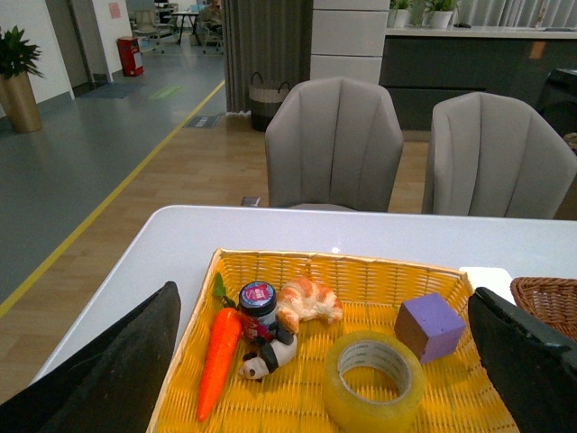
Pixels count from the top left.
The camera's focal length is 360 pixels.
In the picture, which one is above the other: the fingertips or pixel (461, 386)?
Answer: the fingertips
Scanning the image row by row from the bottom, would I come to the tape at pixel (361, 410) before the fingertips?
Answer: yes
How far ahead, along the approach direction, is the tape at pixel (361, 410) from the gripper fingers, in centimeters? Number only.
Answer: 13.7
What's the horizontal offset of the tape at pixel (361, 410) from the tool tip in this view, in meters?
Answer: 0.065 to the right
